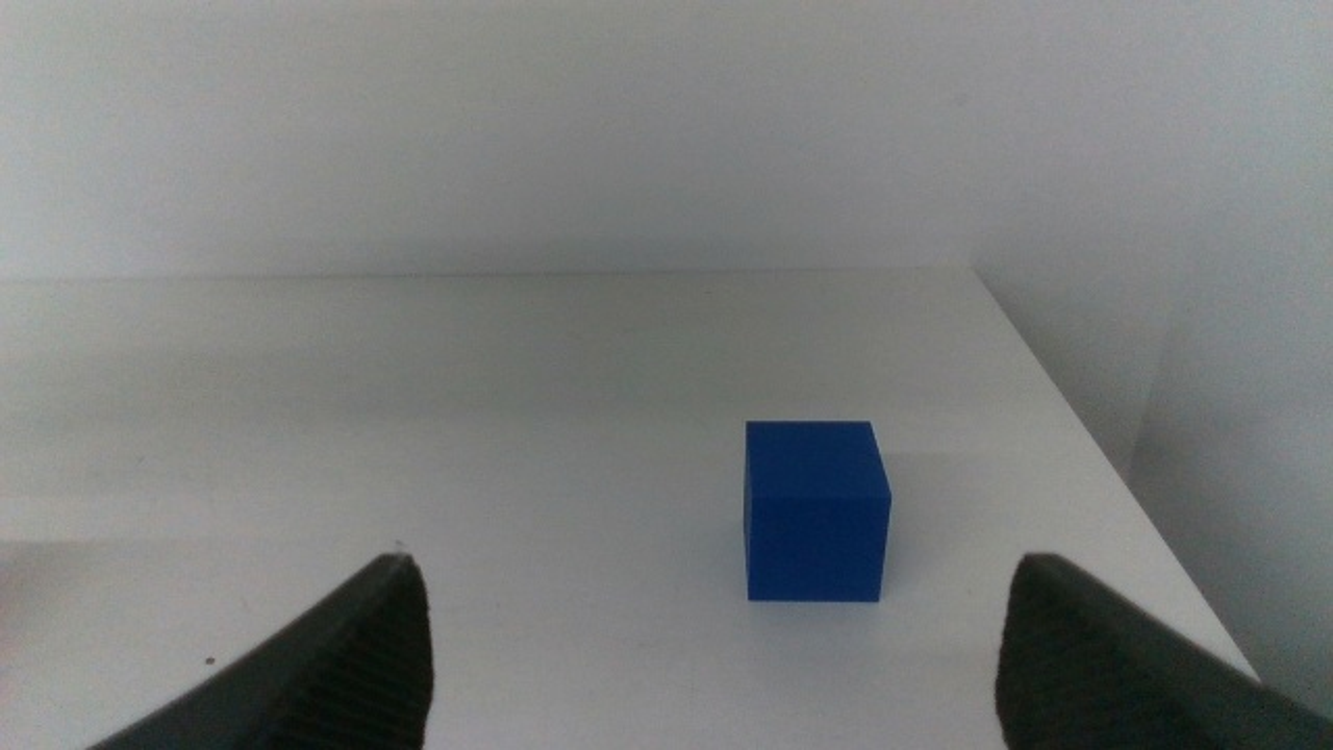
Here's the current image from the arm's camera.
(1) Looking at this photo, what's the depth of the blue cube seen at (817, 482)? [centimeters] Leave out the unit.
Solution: 33.4
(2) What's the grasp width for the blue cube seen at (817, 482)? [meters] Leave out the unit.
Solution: 0.050
